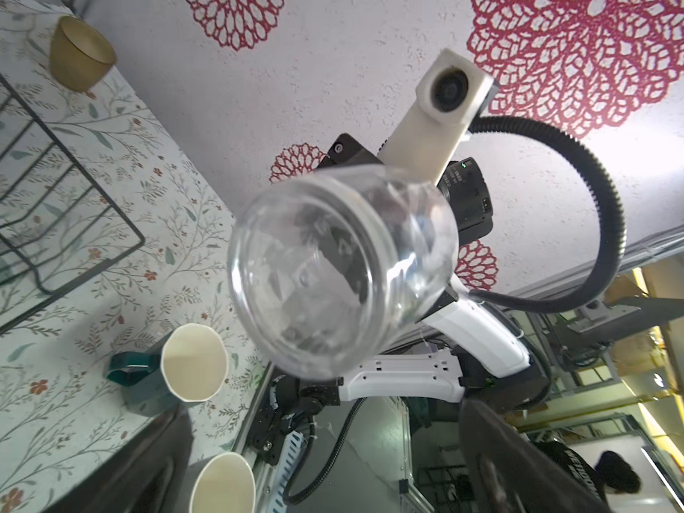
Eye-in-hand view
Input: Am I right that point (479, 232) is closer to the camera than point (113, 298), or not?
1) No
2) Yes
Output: 2
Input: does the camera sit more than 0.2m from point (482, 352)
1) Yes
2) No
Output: 1
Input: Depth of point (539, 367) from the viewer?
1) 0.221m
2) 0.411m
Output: 2
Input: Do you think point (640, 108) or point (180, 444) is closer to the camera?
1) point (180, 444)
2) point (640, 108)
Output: 1
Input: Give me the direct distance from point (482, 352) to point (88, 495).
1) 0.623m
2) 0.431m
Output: 2
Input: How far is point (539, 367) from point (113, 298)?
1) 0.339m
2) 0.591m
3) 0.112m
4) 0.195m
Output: 2
